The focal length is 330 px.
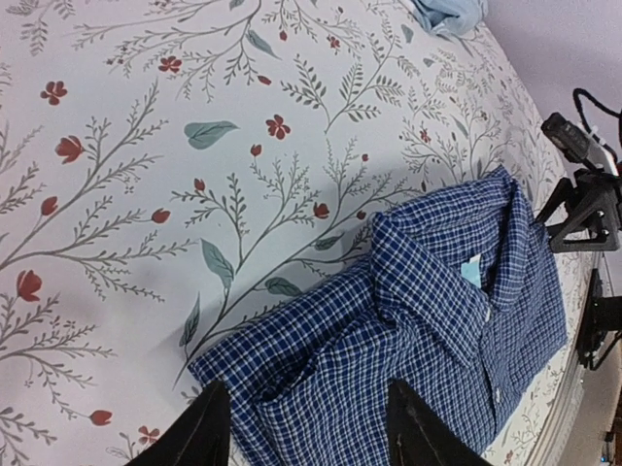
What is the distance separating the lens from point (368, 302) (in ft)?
0.578

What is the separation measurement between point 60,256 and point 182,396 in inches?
3.70

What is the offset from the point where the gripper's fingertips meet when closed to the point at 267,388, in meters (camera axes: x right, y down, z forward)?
(-0.019, 0.023, 0.048)

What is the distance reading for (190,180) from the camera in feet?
0.565

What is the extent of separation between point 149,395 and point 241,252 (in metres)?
0.092

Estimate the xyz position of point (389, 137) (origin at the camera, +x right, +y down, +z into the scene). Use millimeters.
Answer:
(64, -72, 252)

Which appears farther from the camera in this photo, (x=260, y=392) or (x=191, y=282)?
(x=191, y=282)

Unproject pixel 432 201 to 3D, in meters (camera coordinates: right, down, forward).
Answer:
(0.078, -0.017, 0.196)

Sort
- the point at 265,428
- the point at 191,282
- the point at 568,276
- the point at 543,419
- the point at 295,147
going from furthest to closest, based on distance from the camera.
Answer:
1. the point at 568,276
2. the point at 543,419
3. the point at 295,147
4. the point at 191,282
5. the point at 265,428

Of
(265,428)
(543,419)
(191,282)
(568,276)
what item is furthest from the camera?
(568,276)

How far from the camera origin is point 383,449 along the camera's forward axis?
0.168m

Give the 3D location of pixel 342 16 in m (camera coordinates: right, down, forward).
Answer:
(0.032, -0.195, 0.261)

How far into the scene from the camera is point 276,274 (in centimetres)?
18.6

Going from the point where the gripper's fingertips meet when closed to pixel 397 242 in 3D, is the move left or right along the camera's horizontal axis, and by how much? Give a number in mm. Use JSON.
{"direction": "right", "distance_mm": 47}

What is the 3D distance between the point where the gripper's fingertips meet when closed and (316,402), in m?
0.061

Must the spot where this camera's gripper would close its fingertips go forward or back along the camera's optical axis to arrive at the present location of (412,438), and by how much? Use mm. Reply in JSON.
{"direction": "back", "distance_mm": 26}

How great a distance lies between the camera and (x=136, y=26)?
170 millimetres

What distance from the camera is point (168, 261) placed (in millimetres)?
159

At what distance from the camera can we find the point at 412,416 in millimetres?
70

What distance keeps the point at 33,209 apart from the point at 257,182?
12.8 cm

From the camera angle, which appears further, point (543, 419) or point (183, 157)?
point (543, 419)

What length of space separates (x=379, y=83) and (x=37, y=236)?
26.9 centimetres

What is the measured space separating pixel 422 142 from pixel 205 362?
240 mm

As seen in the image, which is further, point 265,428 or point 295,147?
point 295,147

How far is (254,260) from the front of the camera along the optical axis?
181mm

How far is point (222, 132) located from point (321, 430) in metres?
0.174

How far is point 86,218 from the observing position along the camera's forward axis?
0.466 feet
